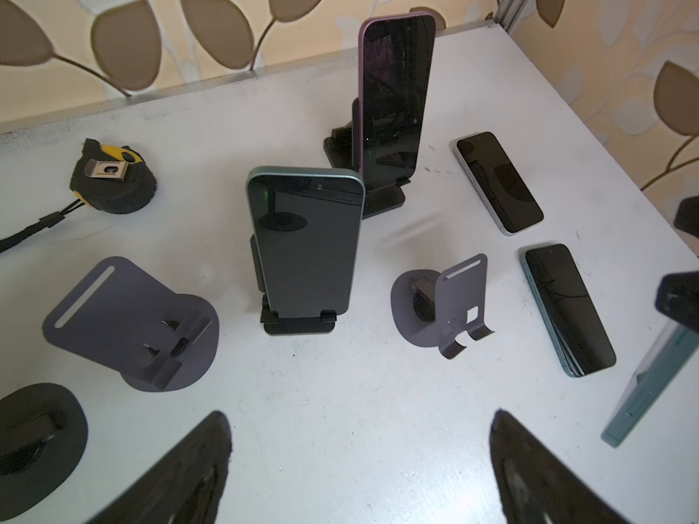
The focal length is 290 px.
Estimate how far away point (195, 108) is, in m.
0.369
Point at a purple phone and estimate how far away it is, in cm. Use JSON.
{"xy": [396, 39], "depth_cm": 23.7}
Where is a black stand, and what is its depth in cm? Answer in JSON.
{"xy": [384, 199], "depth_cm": 36.2}
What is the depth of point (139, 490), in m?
0.064
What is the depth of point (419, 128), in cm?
30.6
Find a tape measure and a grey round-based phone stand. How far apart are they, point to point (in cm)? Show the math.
Tape measure: pixel (113, 180), depth ≈ 28.4 cm
Grey round-based phone stand: pixel (148, 332), depth ≈ 21.2 cm
Difference across the image ≈ 14.9 cm
Depth difference = 28.4 - 21.2 = 7.2 cm
Straight-line distance = √(difference across the image² + depth difference²) = √(14.9² + 7.2²) = 16.5 cm
